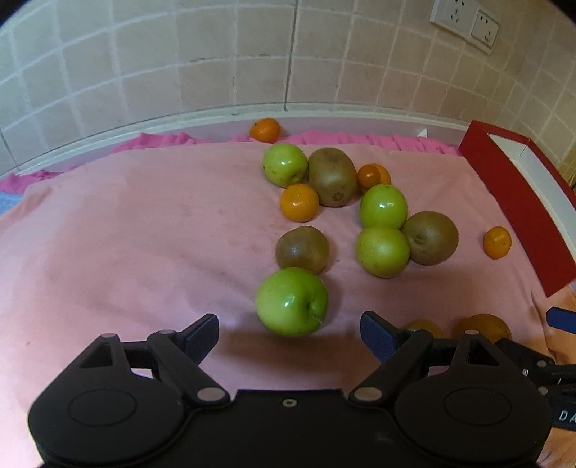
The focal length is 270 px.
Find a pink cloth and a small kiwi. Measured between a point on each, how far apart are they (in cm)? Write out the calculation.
Pink cloth: at (126, 233), depth: about 20.7 cm
Small kiwi: at (302, 248), depth: about 19.4 cm
Offset across the image: about 15.4 cm
Depth offset = 20.7 - 19.4 = 1.3 cm
Straight-line distance = sqrt(offset across the image^2 + depth offset^2) = sqrt(15.4^2 + 1.3^2) = 15.5 cm
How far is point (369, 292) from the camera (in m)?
0.21
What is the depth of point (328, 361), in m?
0.18
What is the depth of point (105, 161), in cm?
25.4
